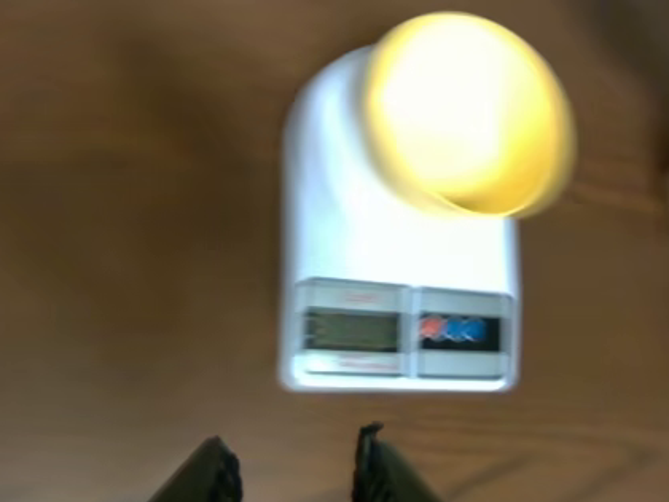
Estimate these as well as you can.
**Question:** What distance along the pointing axis separates the jaws from the scale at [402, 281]?
**Answer:** Approximately 213 mm.

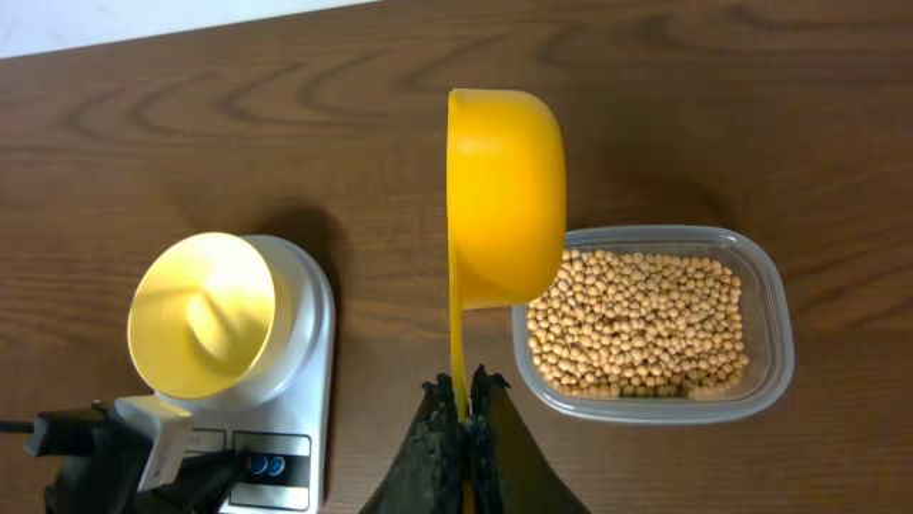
**Question:** What distance along the pointing axis separates the jaws from the yellow scoop at [502, 199]?
**Answer:** Approximately 32 mm.

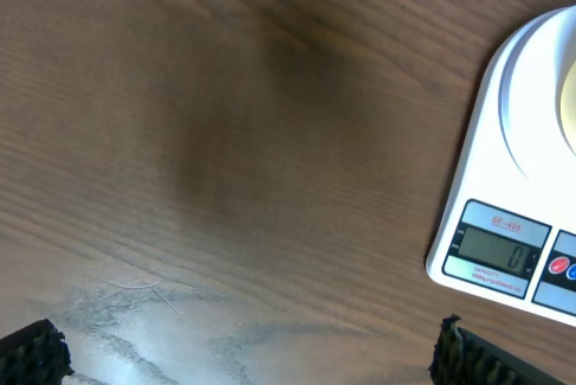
**Question:** What distance along the pointing axis separates the jaws from the scale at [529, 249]?
**Answer:** Approximately 157 mm.

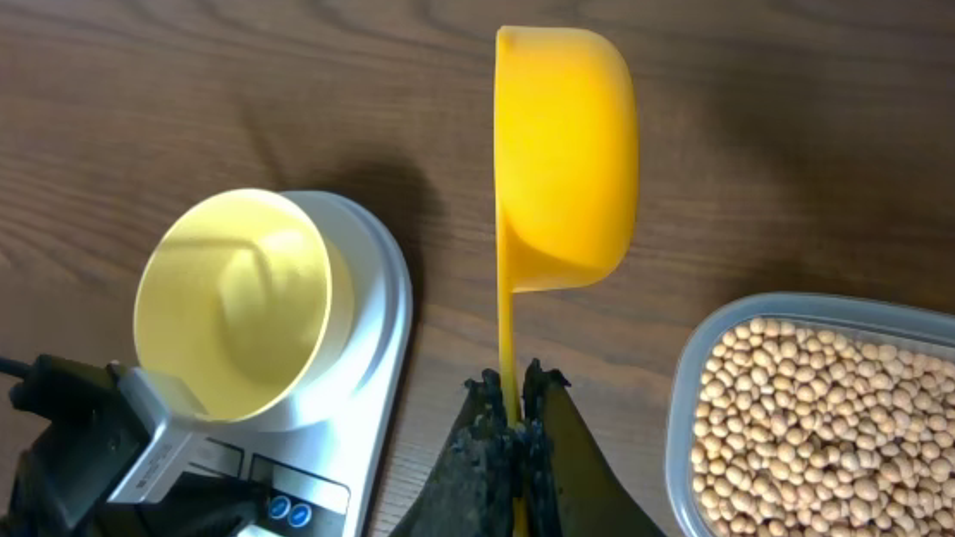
**Question:** What distance along the pointing axis separates the jaws from the scale at [305, 450]?
**Answer:** Approximately 163 mm.

